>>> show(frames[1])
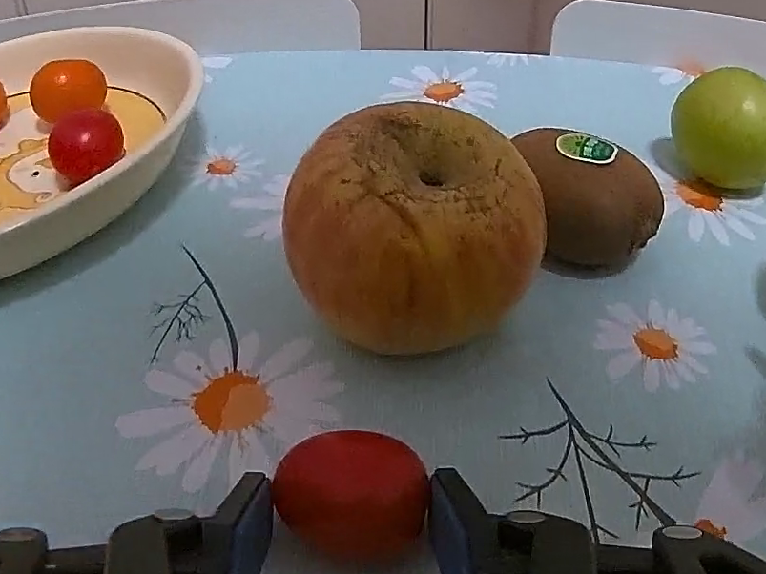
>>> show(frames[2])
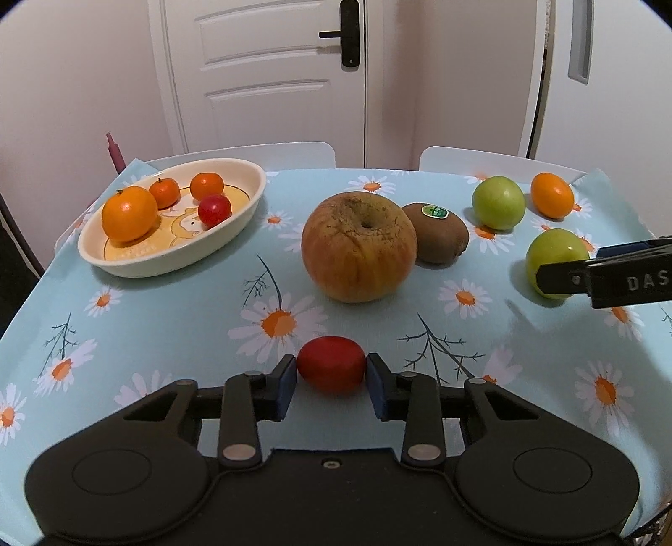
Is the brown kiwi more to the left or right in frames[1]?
right
